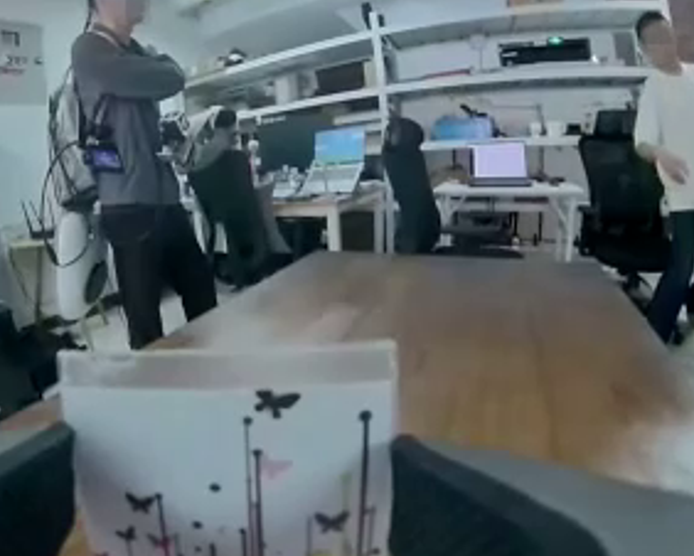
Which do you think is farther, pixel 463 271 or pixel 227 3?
pixel 227 3

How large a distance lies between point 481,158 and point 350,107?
1.094 metres

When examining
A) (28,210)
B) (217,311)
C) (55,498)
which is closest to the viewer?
(55,498)

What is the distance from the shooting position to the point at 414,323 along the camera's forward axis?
511mm

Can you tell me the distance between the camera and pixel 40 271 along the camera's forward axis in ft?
5.797

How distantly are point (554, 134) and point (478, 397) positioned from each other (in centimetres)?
253.1

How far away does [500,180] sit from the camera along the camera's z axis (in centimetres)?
223.5

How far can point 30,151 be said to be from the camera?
5.572 feet

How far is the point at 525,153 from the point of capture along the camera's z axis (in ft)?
7.241

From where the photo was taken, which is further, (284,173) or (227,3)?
(227,3)

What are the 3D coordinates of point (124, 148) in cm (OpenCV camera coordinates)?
(-65.8, -39.5, 94.2)

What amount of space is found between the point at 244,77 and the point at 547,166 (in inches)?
120.69

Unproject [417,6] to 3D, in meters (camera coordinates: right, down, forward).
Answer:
(1.081, -3.389, 4.199)

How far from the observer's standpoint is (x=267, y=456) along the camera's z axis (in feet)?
0.242

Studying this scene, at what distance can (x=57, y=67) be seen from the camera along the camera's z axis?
1.765 meters

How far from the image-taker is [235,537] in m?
0.076

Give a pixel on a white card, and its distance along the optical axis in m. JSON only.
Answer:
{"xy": [235, 522], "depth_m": 0.076}

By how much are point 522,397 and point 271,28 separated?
4.234 m
